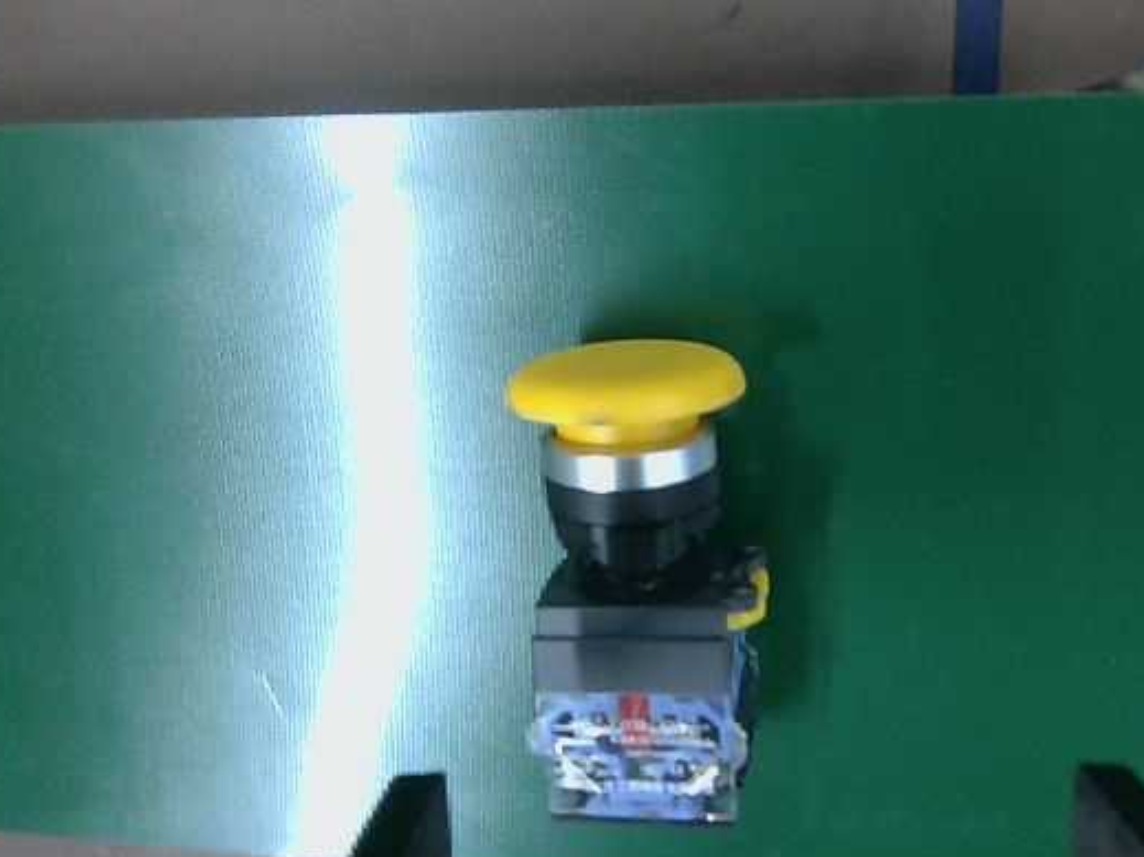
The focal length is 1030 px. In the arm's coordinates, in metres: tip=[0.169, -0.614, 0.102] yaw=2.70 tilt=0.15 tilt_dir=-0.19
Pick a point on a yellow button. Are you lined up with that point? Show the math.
Yellow button: at (633, 391)
Spot straight below the gripper: (760, 751)
Gap right in the picture ≈ -0.017 m
Gap up in the picture ≈ 0.063 m
Picture right, in the arm's axes = (cos(yaw), sin(yaw)) = (cos(2.70), sin(2.70)) = (-0.904, 0.427)
Picture up, in the arm's axes = (-sin(yaw), cos(yaw)) = (-0.427, -0.904)
Move = gap right × picture right + gap up × picture up = -0.017 × (-0.904, 0.427) + 0.063 × (-0.427, -0.904) = (-0.012, -0.064) m
Target = tip + move = (0.169, -0.614) + (-0.012, -0.064) = (0.157, -0.678) m
Length of the move = √((-0.012)² + (-0.064)²) = 0.065 m
Lined up (within 0.02 m)? 0.065 ≥ 0.02, so no
